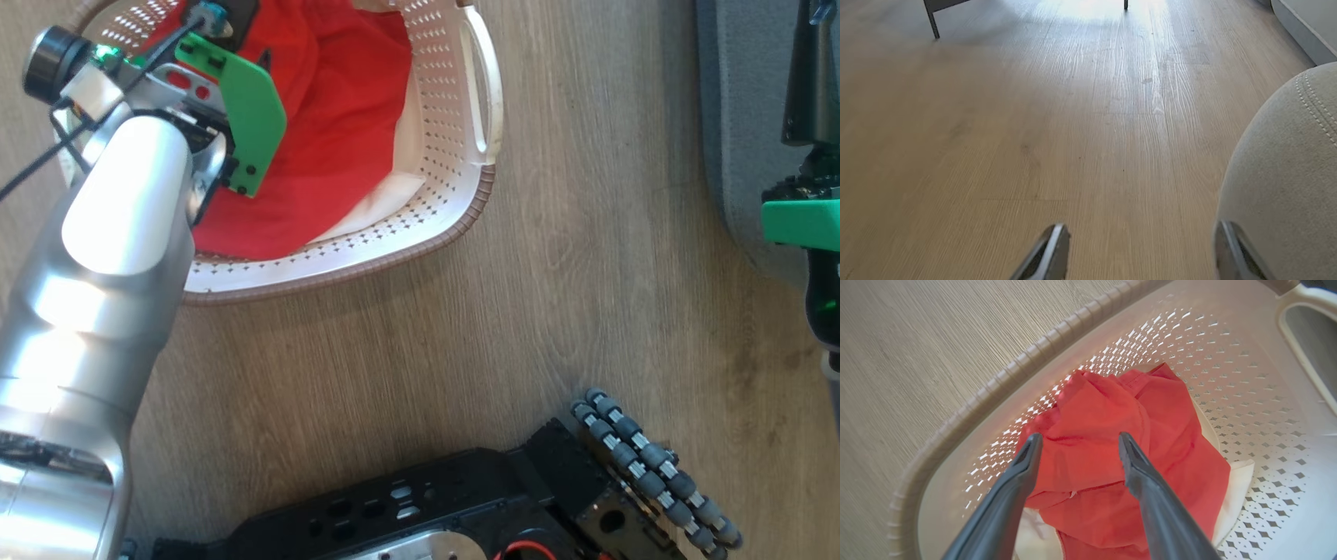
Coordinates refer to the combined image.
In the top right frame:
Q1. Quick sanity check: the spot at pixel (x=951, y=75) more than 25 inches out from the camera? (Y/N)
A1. Y

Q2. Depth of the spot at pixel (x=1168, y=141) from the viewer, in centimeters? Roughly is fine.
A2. Somewhere near 78 centimeters.

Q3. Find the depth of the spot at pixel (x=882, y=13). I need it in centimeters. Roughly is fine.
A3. Somewhere near 152 centimeters.

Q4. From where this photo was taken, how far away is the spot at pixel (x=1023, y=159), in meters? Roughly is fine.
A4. 0.76 meters, roughly.

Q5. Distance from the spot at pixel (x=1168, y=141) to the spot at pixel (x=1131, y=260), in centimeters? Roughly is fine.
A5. ~32 centimeters

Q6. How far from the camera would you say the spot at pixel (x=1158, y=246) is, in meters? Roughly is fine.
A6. About 0.56 meters from the camera.

